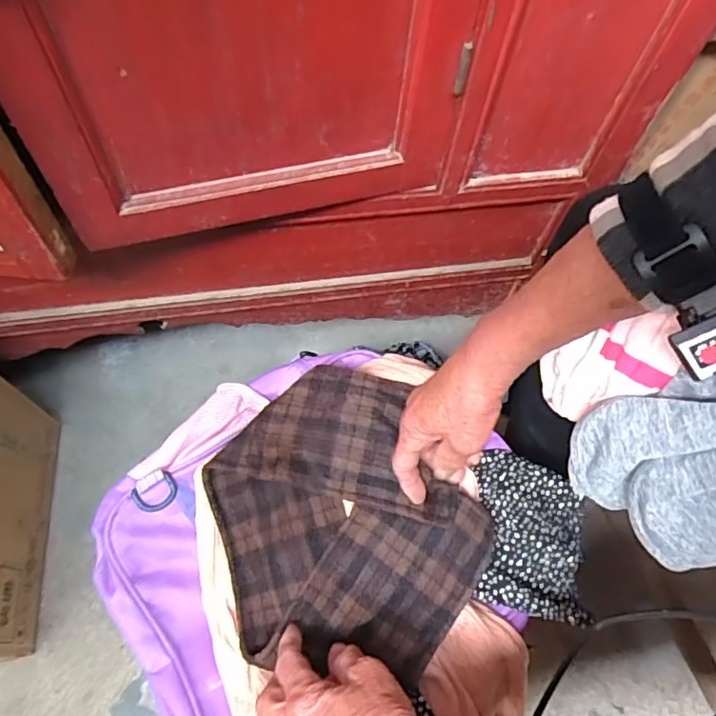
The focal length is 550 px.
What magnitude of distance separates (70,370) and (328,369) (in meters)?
0.53

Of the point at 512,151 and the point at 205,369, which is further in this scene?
the point at 205,369

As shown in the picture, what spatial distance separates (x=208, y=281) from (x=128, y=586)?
318 millimetres

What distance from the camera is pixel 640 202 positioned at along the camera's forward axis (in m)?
0.30

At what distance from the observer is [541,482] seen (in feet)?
1.61

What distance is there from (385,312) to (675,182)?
463 mm

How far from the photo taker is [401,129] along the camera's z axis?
45.5 cm

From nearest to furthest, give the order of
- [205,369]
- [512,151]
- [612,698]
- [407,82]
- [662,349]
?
1. [662,349]
2. [407,82]
3. [512,151]
4. [612,698]
5. [205,369]

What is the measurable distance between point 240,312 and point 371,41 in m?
0.36

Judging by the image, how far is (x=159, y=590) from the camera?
469mm

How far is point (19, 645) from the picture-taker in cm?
63.8

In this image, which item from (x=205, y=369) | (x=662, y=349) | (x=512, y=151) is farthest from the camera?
(x=205, y=369)

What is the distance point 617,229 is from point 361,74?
0.22 metres

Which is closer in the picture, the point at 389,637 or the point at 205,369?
the point at 389,637

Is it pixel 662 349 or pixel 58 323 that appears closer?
pixel 662 349

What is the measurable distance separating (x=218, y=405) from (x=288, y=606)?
0.648ft

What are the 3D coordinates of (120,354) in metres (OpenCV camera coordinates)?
(-0.375, -0.005, 0.866)

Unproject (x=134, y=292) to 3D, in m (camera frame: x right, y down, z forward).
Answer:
(-0.246, -0.072, 0.605)

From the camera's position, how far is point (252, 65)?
373 mm

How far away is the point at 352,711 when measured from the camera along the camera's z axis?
0.33 m

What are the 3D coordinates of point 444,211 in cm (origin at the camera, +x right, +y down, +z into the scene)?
(8.8, -14.9, 56.1)

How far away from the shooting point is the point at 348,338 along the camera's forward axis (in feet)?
2.95

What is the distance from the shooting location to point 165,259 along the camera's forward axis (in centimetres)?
57.0
